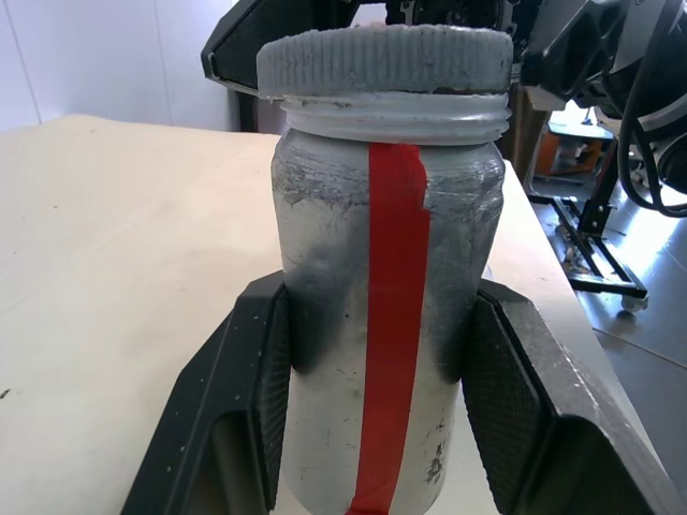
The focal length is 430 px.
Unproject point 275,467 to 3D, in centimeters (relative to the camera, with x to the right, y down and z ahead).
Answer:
(-1.2, 3.6, 7.2)

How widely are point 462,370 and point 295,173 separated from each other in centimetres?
5.5

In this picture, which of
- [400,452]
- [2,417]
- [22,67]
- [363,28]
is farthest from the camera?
[22,67]

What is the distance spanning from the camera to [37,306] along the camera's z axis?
0.28 m

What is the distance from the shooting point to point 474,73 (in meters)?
0.06

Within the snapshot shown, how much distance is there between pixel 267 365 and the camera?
6.8 centimetres

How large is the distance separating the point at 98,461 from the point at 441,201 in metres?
0.20

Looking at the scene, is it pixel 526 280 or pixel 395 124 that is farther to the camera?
pixel 526 280

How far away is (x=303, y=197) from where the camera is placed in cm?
7.2

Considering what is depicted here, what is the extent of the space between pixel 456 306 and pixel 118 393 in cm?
20.8

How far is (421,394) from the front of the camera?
0.274 ft

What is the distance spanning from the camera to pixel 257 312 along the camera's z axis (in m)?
0.08

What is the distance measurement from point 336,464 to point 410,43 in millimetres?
83

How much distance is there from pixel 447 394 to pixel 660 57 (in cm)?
24.4

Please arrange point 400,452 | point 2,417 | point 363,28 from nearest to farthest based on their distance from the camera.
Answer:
1. point 363,28
2. point 400,452
3. point 2,417

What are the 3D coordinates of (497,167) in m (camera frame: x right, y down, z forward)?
(0.026, -0.016, 0.072)

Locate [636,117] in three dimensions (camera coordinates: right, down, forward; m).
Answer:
(0.173, -0.084, 0.246)

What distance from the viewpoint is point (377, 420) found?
85 mm

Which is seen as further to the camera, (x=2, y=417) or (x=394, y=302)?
(x=2, y=417)

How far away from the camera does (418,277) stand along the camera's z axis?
0.07 meters

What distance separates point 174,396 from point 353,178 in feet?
0.14

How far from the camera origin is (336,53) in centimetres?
6.2
